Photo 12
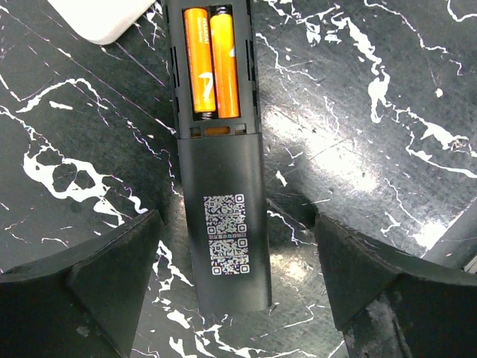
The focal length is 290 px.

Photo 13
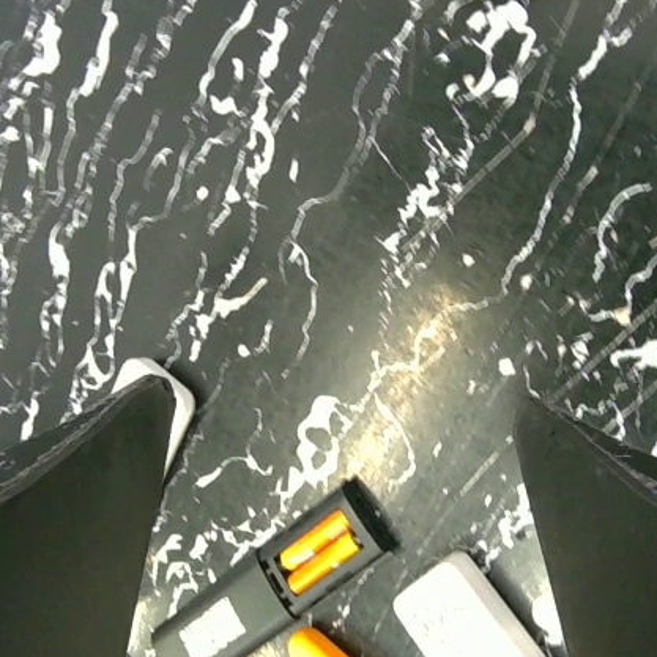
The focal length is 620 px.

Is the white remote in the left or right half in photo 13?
right

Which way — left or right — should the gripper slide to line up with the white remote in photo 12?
left

